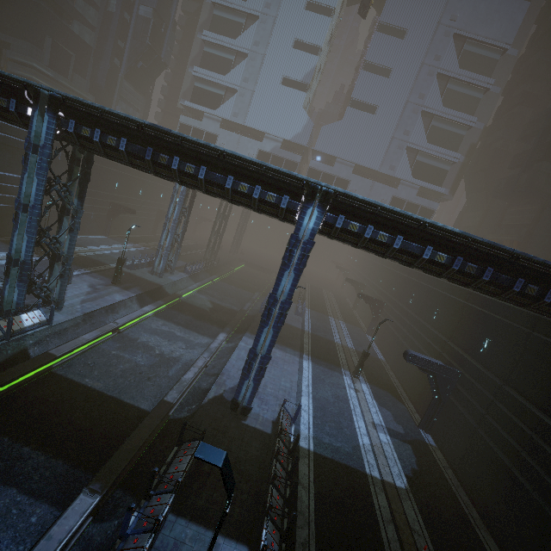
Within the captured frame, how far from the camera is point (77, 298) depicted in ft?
65.6

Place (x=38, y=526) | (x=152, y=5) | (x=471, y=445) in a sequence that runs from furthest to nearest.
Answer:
(x=152, y=5)
(x=471, y=445)
(x=38, y=526)

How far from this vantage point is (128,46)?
4559cm

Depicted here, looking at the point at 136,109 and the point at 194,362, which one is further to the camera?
the point at 136,109

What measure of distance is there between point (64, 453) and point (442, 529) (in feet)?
52.6

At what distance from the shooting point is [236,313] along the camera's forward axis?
3072 cm

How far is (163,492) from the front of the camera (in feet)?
29.5

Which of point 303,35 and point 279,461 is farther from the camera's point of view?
point 303,35

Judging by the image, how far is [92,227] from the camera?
36.4m

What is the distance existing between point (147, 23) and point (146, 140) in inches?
1961

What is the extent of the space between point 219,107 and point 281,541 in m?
58.1

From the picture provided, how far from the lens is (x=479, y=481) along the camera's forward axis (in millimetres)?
14188

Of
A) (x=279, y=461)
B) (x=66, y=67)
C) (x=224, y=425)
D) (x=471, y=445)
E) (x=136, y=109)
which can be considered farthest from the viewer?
(x=136, y=109)

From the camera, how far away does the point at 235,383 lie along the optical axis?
661 inches

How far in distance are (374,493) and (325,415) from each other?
4739 millimetres

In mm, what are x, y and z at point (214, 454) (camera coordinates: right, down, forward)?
(-1121, 3300, 5090)

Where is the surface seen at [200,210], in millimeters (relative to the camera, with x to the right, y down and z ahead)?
(-18748, -16176, 68562)

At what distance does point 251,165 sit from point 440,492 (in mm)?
18590

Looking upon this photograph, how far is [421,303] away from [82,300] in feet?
95.3

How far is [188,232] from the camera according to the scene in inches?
2596

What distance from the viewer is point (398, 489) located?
1330cm

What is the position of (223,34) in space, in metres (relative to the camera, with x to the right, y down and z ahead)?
(-9.26, -42.77, 48.97)

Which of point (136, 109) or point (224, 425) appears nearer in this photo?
point (224, 425)
